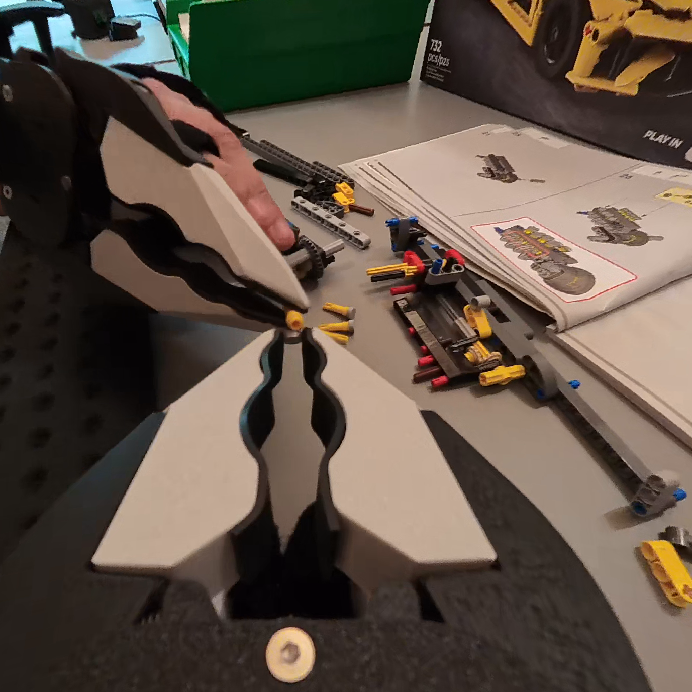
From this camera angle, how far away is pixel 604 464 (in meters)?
0.205

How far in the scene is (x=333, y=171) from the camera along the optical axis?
1.265ft

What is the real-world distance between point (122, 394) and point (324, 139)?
1.201 ft

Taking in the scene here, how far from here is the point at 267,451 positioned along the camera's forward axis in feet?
0.646

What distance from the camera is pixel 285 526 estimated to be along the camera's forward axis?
0.172m

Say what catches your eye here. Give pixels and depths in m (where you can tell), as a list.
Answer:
- yellow pin (294,319): 0.149 m
- yellow beam (672,572): 0.166 m
- open instruction booklet (547,217): 0.341 m
- green bin (301,34): 0.470 m
- grey table (509,467)

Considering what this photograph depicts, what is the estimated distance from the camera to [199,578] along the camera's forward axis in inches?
2.37

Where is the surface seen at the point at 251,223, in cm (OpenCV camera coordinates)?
(-3.7, -4.5, 15.2)

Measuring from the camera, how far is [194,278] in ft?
0.516

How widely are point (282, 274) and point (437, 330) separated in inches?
5.07

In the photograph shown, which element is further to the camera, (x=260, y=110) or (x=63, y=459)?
(x=260, y=110)

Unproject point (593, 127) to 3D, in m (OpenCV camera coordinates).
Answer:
(0.230, -0.206, 0.438)

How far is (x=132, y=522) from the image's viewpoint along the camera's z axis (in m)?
0.064

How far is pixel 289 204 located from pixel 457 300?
17.6 cm

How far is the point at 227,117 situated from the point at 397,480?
534 mm

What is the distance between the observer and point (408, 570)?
0.062 meters
